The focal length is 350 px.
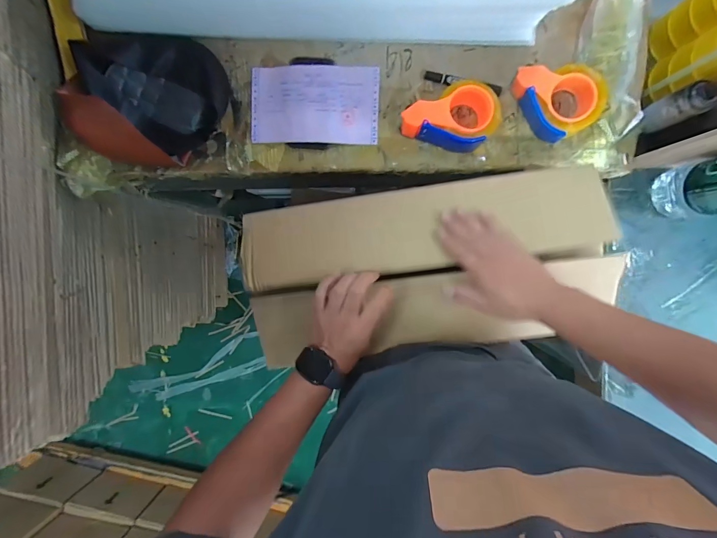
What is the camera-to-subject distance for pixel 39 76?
0.588m

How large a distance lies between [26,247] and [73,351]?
0.247 m

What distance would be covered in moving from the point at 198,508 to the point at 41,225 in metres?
0.551

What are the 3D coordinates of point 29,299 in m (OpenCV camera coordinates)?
(-0.541, 0.050, 0.578)

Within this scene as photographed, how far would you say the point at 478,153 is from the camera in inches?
25.89

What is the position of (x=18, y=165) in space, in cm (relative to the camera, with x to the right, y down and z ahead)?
(-52.7, -16.0, 54.6)

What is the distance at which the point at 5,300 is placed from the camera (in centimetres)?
53.7

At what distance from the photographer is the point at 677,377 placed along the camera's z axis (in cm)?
34.8

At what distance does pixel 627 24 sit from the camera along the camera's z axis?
0.594m

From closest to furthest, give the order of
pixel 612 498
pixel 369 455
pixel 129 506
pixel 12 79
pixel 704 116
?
pixel 612 498
pixel 369 455
pixel 12 79
pixel 704 116
pixel 129 506

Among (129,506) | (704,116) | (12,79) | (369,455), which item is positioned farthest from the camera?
(129,506)

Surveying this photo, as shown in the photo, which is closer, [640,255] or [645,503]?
[645,503]

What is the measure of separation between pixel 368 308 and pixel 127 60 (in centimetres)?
61.1

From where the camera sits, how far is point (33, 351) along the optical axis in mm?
593

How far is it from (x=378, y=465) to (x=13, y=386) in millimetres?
637

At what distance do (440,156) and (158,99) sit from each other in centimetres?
53.2

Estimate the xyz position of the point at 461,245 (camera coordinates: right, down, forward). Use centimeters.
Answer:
(14.6, -3.3, 50.0)

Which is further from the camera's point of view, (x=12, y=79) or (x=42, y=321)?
(x=42, y=321)

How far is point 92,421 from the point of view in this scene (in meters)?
1.448

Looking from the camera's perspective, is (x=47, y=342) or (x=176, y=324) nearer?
(x=47, y=342)

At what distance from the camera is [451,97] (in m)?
0.600

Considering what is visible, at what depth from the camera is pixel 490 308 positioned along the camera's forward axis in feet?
1.533

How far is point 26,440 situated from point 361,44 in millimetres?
888
